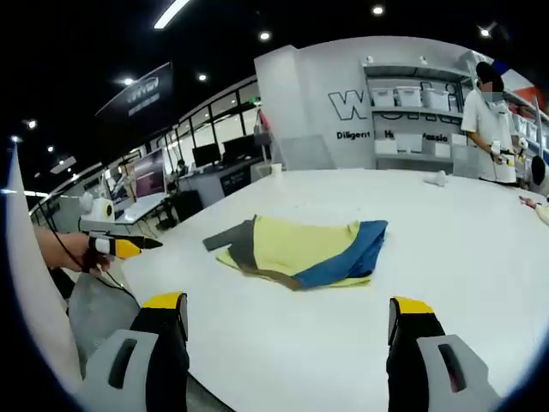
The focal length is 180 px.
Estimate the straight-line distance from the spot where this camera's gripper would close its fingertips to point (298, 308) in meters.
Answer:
0.180

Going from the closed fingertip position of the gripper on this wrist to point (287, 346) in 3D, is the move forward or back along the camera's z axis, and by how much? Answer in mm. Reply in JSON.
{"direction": "forward", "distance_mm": 86}

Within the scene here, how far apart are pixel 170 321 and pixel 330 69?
3070 millimetres

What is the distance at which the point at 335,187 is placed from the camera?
0.807 m

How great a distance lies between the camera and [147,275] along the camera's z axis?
0.408m

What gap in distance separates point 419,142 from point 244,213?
2.260m

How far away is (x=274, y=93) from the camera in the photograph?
7.938 feet

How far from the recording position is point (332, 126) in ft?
8.098

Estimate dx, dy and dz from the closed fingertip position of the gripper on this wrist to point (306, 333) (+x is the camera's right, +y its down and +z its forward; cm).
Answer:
(2.1, 12.1, 10.2)

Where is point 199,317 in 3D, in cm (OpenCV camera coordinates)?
(-16.1, 19.2, 27.6)

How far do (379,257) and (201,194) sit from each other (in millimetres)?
2722

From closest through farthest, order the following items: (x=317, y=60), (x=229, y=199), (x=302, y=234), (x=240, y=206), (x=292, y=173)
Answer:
(x=302, y=234) → (x=240, y=206) → (x=229, y=199) → (x=292, y=173) → (x=317, y=60)

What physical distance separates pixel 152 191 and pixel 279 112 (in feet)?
7.895

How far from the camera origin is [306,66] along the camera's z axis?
2147 millimetres

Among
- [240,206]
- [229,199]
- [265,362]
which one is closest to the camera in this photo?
[265,362]

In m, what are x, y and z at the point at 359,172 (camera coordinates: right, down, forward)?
(0.437, -0.245, 0.984)

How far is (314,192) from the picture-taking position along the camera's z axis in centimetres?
78.3

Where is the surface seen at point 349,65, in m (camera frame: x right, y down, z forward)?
(0.948, -2.193, 1.879)

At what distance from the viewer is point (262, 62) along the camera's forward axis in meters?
2.220

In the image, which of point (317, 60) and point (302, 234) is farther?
point (317, 60)

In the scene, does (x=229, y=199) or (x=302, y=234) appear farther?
(x=229, y=199)

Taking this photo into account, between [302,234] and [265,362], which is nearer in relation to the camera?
[265,362]

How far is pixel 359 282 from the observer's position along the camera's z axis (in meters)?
0.298

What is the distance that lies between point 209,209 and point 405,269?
81.7 centimetres

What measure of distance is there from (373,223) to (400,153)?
178.8 cm

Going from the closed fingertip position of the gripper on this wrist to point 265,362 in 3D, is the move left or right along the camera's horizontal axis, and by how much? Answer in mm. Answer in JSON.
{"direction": "left", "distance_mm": 38}

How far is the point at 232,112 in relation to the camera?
12.123ft
